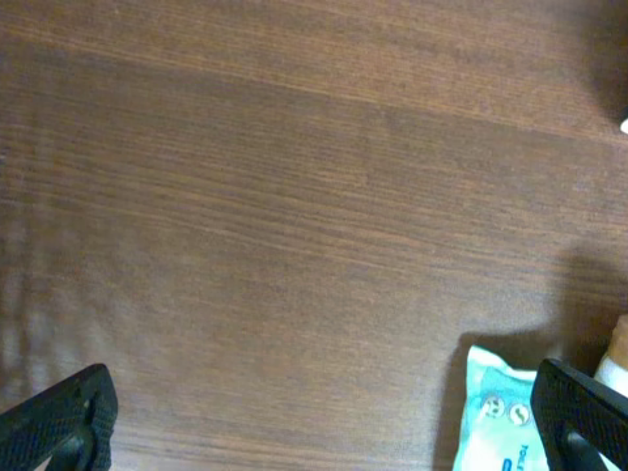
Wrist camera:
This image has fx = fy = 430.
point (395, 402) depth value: 29 cm
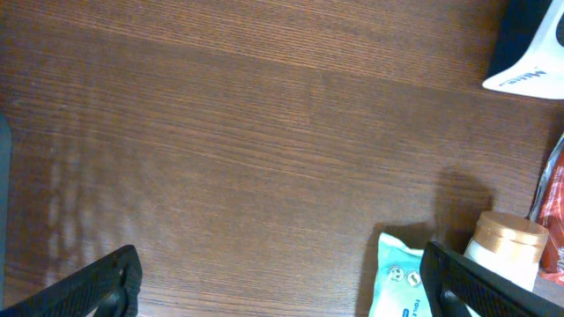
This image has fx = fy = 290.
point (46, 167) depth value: 29 cm
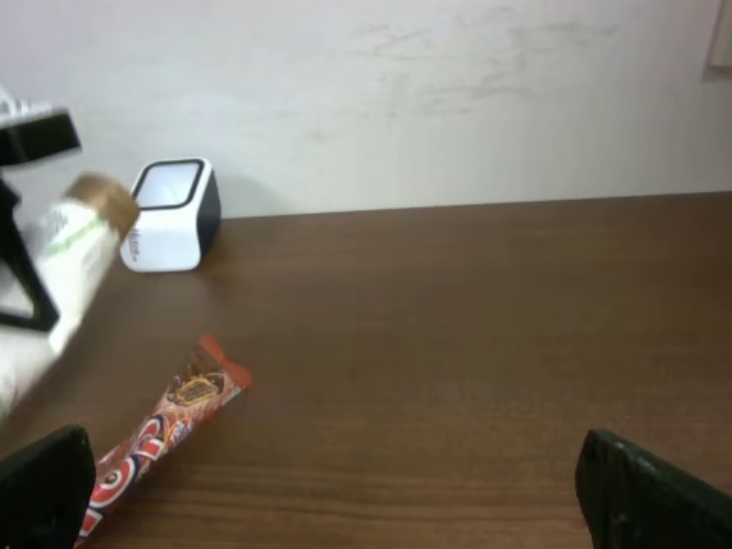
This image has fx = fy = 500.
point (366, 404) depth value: 34 cm
